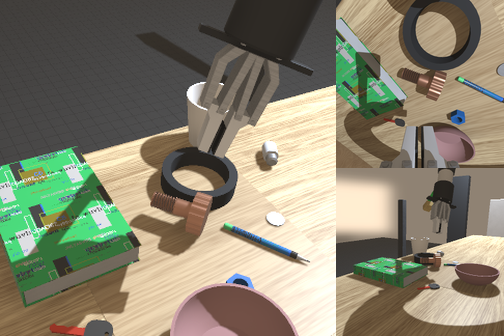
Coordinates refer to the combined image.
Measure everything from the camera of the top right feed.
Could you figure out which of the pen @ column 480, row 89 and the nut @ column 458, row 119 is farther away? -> The nut.
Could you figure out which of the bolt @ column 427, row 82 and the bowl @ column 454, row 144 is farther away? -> The bowl.
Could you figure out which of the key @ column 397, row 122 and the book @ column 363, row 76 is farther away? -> The key.
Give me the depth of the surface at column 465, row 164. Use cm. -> About 37.1cm.
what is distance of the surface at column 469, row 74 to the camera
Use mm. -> About 213mm.
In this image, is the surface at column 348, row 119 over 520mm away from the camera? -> Nope.
